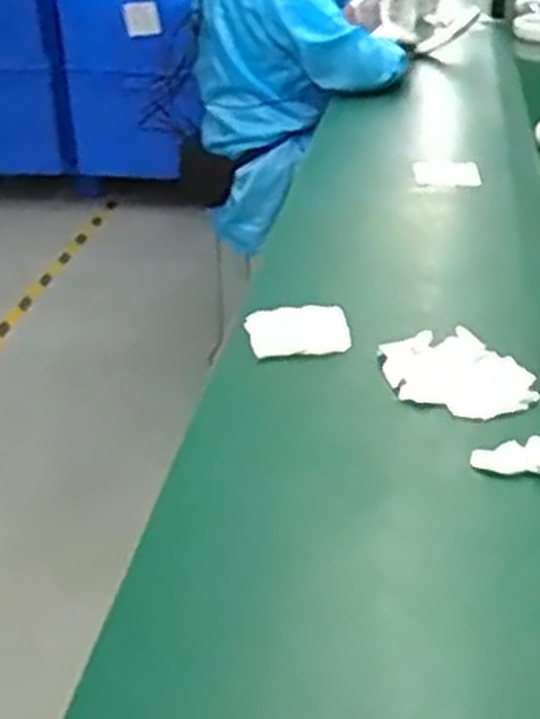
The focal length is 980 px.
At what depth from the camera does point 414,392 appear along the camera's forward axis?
959 mm

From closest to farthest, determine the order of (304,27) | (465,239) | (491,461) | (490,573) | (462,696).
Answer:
(462,696)
(490,573)
(491,461)
(465,239)
(304,27)

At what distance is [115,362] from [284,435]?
1565mm

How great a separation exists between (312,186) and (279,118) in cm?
17.9

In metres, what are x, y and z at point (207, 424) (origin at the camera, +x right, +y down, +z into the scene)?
(-0.058, 0.060, 0.941)

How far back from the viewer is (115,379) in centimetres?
240.5

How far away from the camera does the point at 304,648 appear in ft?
2.345

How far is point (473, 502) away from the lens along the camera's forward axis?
0.832 metres

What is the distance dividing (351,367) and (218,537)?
0.911 feet

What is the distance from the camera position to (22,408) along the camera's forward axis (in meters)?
2.360

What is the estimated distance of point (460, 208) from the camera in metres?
1.436

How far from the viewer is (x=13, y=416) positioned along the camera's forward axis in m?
2.348

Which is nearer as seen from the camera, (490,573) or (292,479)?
(490,573)

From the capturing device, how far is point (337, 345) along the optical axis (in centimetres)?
105.1

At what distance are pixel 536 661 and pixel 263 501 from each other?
0.276m

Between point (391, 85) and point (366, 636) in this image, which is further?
point (391, 85)

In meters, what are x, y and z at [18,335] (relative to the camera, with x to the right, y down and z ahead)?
(-0.646, -0.063, 2.615)

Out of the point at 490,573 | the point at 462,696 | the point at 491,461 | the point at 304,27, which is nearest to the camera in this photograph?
the point at 462,696

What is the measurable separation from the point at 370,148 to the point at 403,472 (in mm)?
1255

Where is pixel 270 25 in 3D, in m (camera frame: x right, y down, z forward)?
(0.000, -0.669, 1.955)

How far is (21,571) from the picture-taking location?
76.82 inches

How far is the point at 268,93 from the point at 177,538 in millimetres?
1420
